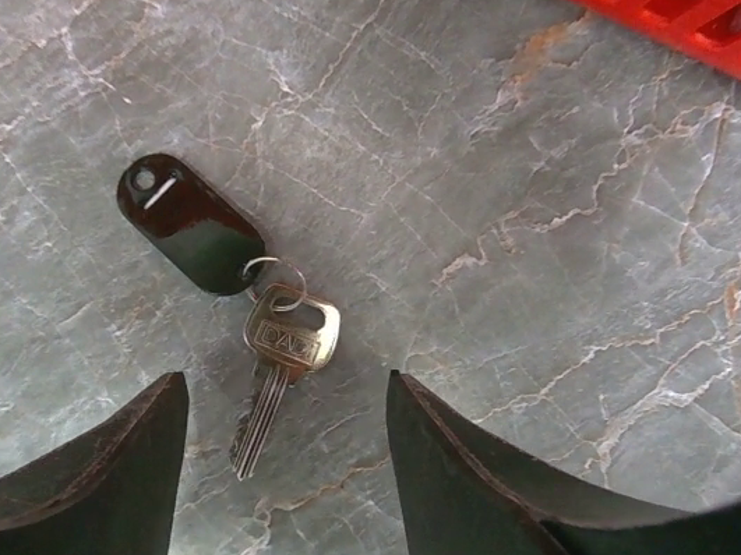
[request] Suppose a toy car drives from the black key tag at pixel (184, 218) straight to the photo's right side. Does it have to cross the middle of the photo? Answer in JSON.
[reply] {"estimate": "yes"}
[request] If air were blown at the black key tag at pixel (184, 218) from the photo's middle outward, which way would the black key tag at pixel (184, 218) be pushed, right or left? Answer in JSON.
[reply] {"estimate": "left"}
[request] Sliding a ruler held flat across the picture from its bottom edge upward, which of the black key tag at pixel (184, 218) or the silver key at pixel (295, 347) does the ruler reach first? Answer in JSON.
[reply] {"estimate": "the silver key"}
